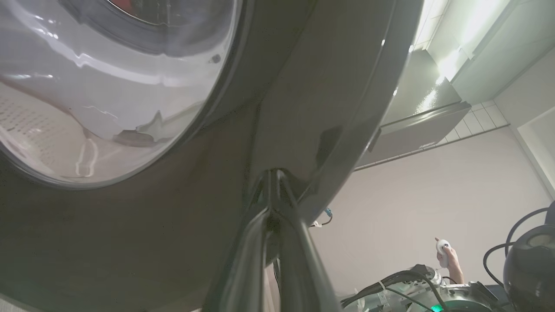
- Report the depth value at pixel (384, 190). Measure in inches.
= 69.0
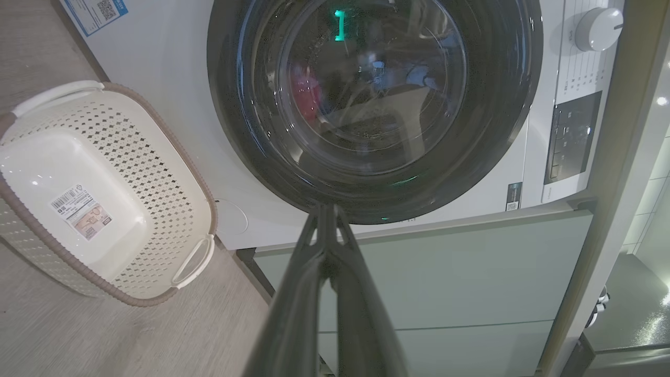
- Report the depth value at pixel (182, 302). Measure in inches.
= 22.0
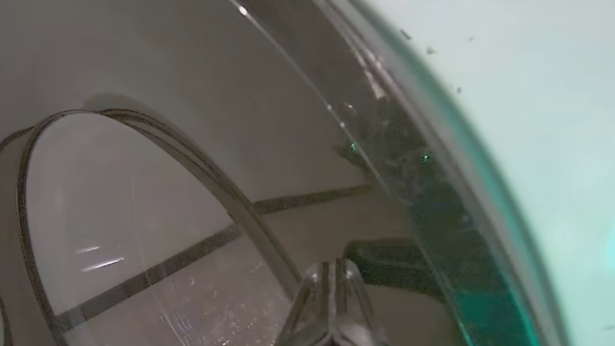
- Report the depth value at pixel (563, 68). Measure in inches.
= 4.0
